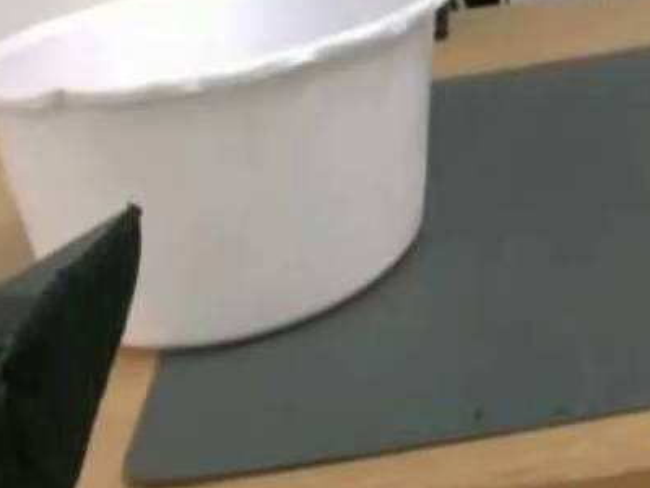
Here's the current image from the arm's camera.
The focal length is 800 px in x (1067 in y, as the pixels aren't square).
> Depth estimate for point (75, 314), please. Give it in centimeters. Just the number.
10.6
> Which is the more faraway one, point (67, 389) or point (602, 163)?
point (602, 163)
> Would you say point (189, 239) or point (499, 169) is farther from the camera?
point (499, 169)
